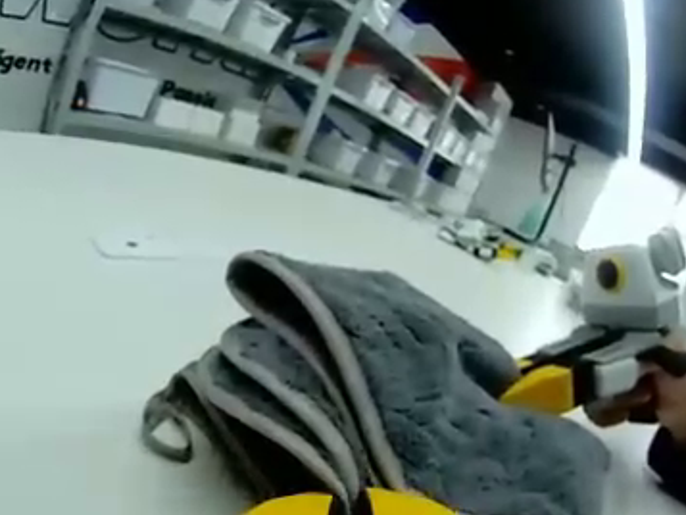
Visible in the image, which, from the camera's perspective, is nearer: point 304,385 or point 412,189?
point 304,385

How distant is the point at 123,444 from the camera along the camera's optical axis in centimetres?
13.1

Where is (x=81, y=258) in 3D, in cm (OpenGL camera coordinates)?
(-19.2, 0.5, -25.7)

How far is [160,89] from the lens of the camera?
2293mm

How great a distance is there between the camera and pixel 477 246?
44.97 inches

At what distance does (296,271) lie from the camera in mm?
144

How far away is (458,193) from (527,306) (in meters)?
4.679

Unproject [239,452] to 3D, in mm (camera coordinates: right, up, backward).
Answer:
(-38, -70, -132)

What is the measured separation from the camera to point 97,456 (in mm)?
119

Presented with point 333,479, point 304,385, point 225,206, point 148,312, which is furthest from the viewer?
point 225,206

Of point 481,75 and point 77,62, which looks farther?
point 481,75

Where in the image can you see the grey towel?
[391,379]

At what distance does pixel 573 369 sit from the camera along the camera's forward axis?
0.678ft

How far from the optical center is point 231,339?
13.9 centimetres

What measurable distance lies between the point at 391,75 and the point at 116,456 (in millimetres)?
4112

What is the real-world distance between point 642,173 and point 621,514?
21.022 ft

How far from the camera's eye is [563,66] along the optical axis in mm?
3562

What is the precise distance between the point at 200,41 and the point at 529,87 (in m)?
4.143
